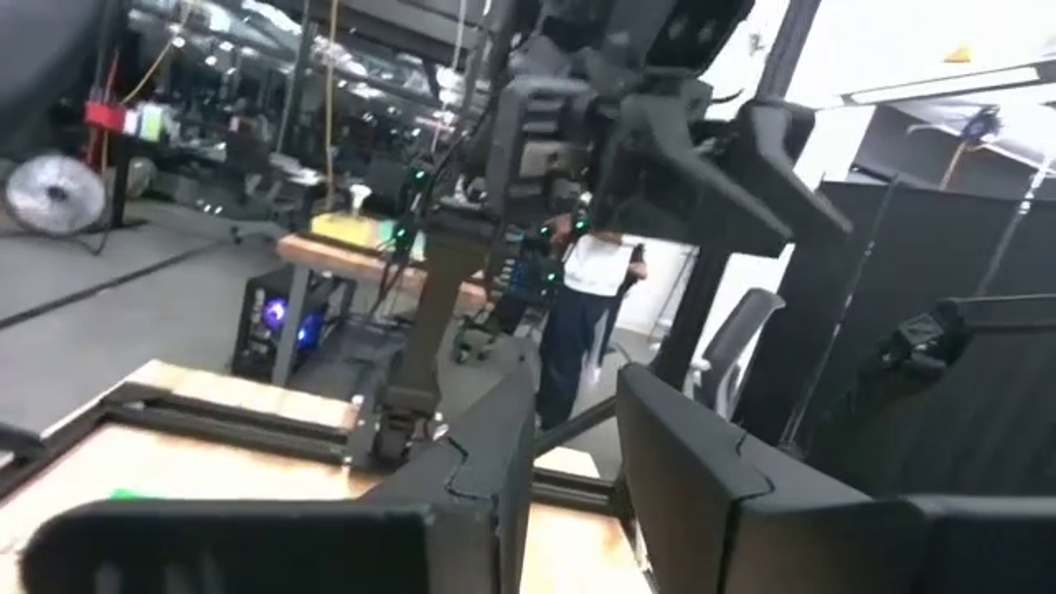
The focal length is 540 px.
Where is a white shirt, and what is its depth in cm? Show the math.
Pixel: (599, 258)
Edge pixels: (568, 258), (626, 275)
Apparent span = sqrt((626 - 568)^2 + (275 - 258)^2) = 60 px
Actual span ≈ 25.5 cm
Depth = focal length * actual span / apparent span = 540 * 25.5 / 60 = 229.5 cm
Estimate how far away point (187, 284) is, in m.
3.425
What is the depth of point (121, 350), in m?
2.461
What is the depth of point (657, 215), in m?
0.225
